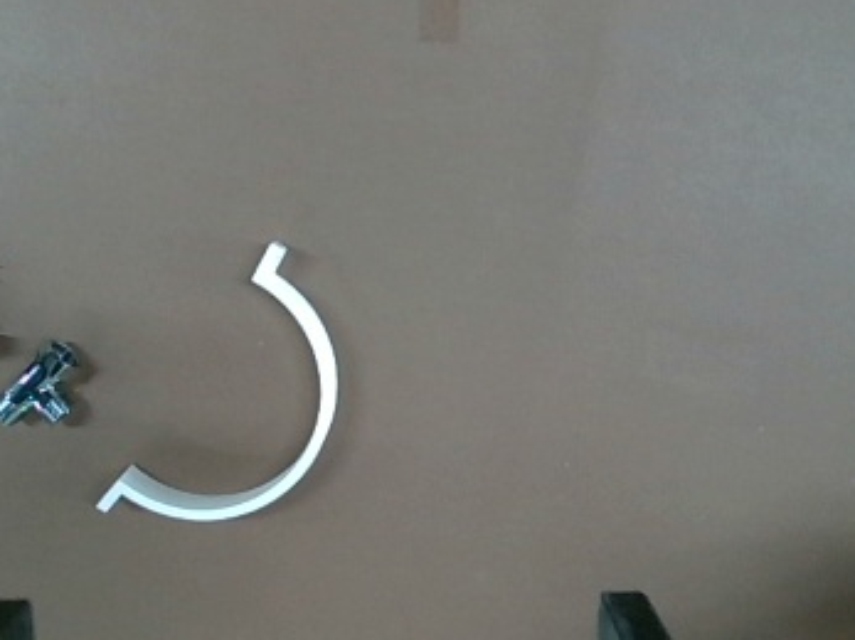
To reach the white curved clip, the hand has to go left.
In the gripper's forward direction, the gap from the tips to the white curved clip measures 0.41 m.
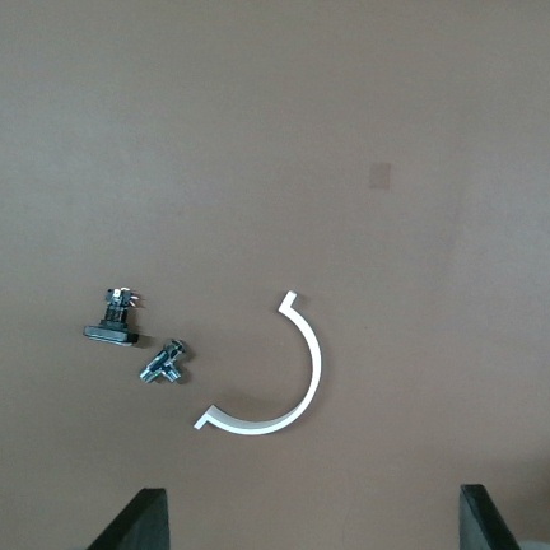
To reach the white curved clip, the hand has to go left.
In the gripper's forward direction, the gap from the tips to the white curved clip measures 0.41 m.
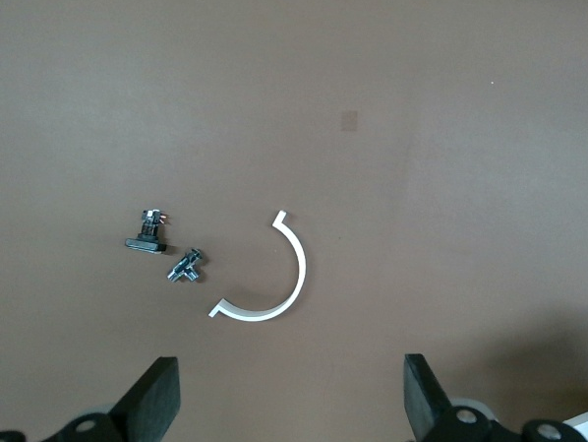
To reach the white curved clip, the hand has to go left.
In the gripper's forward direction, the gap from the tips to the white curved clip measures 0.41 m.
